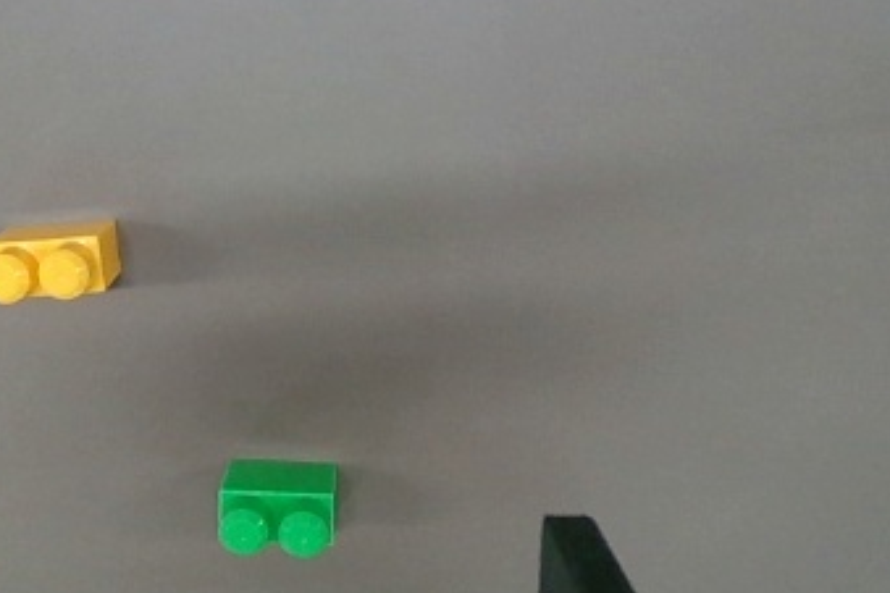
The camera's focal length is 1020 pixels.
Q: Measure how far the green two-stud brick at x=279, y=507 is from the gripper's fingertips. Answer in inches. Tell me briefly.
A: 15.9 in, roughly.
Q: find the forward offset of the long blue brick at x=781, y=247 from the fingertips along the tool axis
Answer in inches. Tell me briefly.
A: I don't see a long blue brick.
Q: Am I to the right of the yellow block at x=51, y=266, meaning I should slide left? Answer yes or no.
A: Yes
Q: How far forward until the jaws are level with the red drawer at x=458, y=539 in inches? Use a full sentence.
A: I don't see the red drawer anywhere in the frame.
